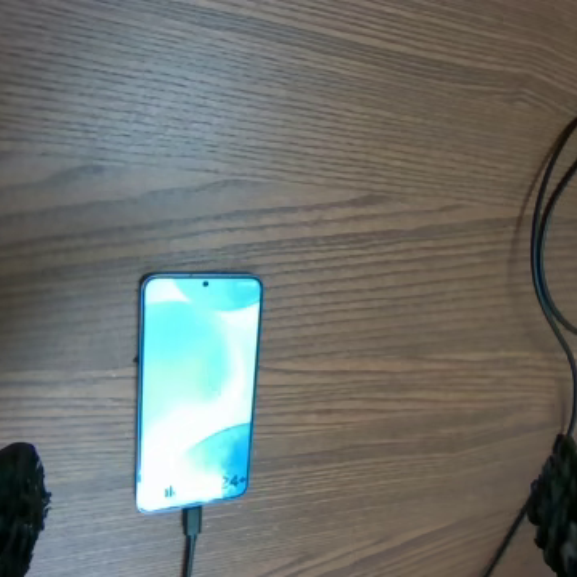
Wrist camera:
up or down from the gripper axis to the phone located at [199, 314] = down
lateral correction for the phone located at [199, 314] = left
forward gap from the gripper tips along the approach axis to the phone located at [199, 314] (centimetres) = 20.9
